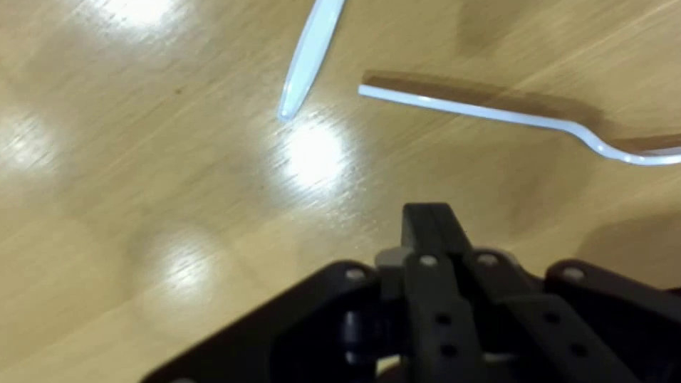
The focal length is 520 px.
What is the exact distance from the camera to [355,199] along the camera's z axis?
26.6cm

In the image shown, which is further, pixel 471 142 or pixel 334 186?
pixel 334 186

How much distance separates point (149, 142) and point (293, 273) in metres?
0.10

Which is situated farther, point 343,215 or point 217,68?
point 343,215

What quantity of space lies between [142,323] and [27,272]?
0.08 metres

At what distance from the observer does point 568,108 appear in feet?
0.75

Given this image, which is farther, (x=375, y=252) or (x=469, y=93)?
(x=375, y=252)

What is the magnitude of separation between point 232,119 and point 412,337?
0.18m

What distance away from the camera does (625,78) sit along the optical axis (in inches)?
8.60

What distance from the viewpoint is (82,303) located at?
1.094 ft

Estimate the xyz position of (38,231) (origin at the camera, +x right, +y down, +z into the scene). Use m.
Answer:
(-0.179, 0.023, 0.307)

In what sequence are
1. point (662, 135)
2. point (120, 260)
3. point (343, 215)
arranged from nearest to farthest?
point (662, 135) → point (343, 215) → point (120, 260)

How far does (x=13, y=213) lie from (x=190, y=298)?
11.4 centimetres

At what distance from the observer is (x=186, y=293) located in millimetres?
316

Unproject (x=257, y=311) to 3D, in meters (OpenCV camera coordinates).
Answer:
(-0.017, 0.025, 0.108)

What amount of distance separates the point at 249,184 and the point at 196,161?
0.097ft

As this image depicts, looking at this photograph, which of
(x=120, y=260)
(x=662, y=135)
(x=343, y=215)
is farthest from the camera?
(x=120, y=260)

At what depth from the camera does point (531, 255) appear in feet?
0.88

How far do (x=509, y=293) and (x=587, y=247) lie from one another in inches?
6.79

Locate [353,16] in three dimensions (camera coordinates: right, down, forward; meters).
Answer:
(0.006, -0.074, 0.220)

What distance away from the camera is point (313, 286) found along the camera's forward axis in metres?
0.12

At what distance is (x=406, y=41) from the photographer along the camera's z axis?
222mm

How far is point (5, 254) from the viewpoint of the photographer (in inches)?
12.64
